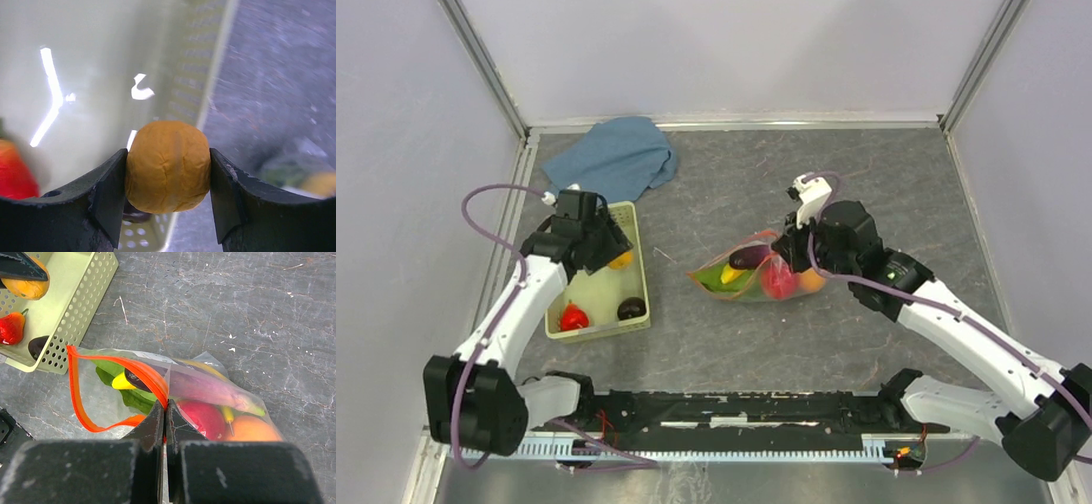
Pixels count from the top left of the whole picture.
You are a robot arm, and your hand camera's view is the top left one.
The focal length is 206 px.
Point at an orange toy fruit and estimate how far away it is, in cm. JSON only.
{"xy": [167, 158], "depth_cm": 11.1}
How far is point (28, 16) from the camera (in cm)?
18.5
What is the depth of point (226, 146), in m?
0.315
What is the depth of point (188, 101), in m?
0.212
